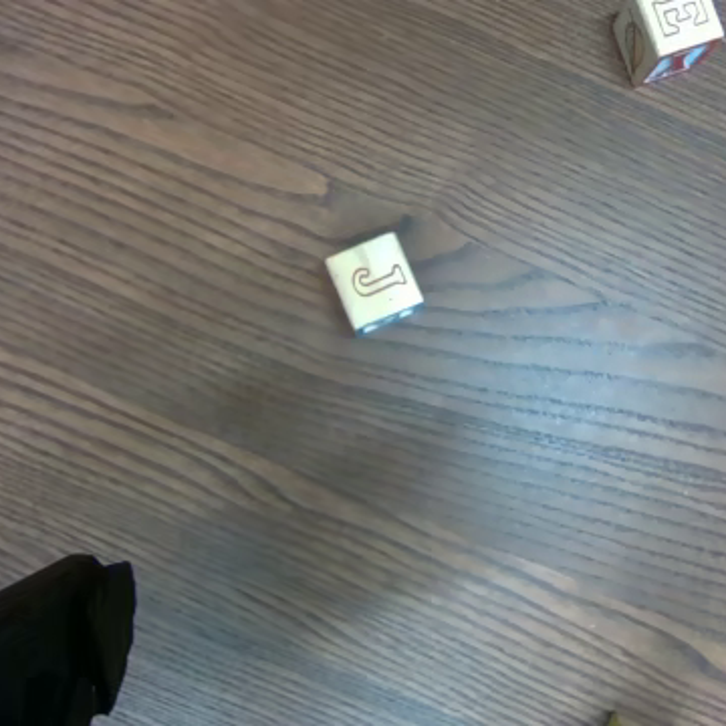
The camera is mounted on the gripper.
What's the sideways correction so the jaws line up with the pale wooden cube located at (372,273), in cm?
For the pale wooden cube located at (372,273): 2.4 cm left.

